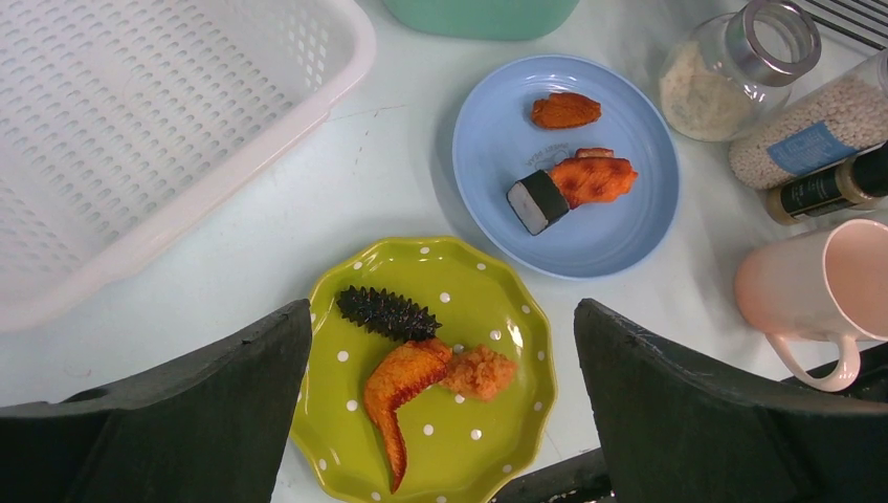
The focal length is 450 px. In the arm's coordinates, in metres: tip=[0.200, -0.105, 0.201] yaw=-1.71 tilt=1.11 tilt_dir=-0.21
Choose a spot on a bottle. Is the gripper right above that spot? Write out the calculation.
Bottle: at (849, 183)
Where the gripper would land: (407, 335)
Offset right in the image ≈ 0.344 m
Offset up in the image ≈ 0.118 m
Image right, in the arm's axes = (cos(yaw), sin(yaw)) = (cos(-1.71), sin(-1.71)) = (-0.139, -0.990)
Image up, in the arm's axes = (-sin(yaw), cos(yaw)) = (0.990, -0.139)
Move = offset right × image right + offset up × image up = 0.344 × (-0.139, -0.990) + 0.118 × (0.990, -0.139) = (0.069, -0.357) m
Target = tip + move = (0.200, -0.105) + (0.069, -0.357) = (0.269, -0.462) m
Distance to move = √(0.069² + (-0.357)²) = 0.364 m
Lined up (within 0.02 m)? 0.364 ≥ 0.02, so no
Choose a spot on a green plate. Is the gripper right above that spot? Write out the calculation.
Green plate: at (470, 288)
Where the gripper would land: (407, 335)
Offset right in the image ≈ 0.049 m
Offset up in the image ≈ 0.037 m
Image right, in the arm's axes = (cos(yaw), sin(yaw)) = (cos(-1.71), sin(-1.71)) = (-0.139, -0.990)
Image up, in the arm's axes = (-sin(yaw), cos(yaw)) = (0.990, -0.139)
Move = offset right × image right + offset up × image up = 0.049 × (-0.139, -0.990) + 0.037 × (0.990, -0.139) = (0.030, -0.054) m
Target = tip + move = (0.200, -0.105) + (0.030, -0.054) = (0.230, -0.159) m
Distance to move = √(0.030² + (-0.054)²) = 0.062 m
Lined up (within 0.02 m)? 0.062 ≥ 0.02, so no
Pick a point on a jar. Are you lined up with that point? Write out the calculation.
Jar: at (830, 126)
Where the gripper would land: (407, 335)
Offset right in the image ≈ 0.314 m
Offset up in the image ≈ 0.155 m
Image right, in the arm's axes = (cos(yaw), sin(yaw)) = (cos(-1.71), sin(-1.71)) = (-0.139, -0.990)
Image up, in the arm's axes = (-sin(yaw), cos(yaw)) = (0.990, -0.139)
Move = offset right × image right + offset up × image up = 0.314 × (-0.139, -0.990) + 0.155 × (0.990, -0.139) = (0.110, -0.332) m
Target = tip + move = (0.200, -0.105) + (0.110, -0.332) = (0.310, -0.437) m
Distance to move = √(0.110² + (-0.332)²) = 0.350 m
Lined up (within 0.02 m)? 0.350 ≥ 0.02, so no
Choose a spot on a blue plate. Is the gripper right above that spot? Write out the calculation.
Blue plate: at (605, 236)
Where the gripper would land: (407, 335)
Offset right in the image ≈ 0.168 m
Offset up in the image ≈ 0.085 m
Image right, in the arm's axes = (cos(yaw), sin(yaw)) = (cos(-1.71), sin(-1.71)) = (-0.139, -0.990)
Image up, in the arm's axes = (-sin(yaw), cos(yaw)) = (0.990, -0.139)
Move = offset right × image right + offset up × image up = 0.168 × (-0.139, -0.990) + 0.085 × (0.990, -0.139) = (0.061, -0.178) m
Target = tip + move = (0.200, -0.105) + (0.061, -0.178) = (0.261, -0.283) m
Distance to move = √(0.061² + (-0.178)²) = 0.188 m
Lined up (within 0.02 m)? 0.188 ≥ 0.02, so no
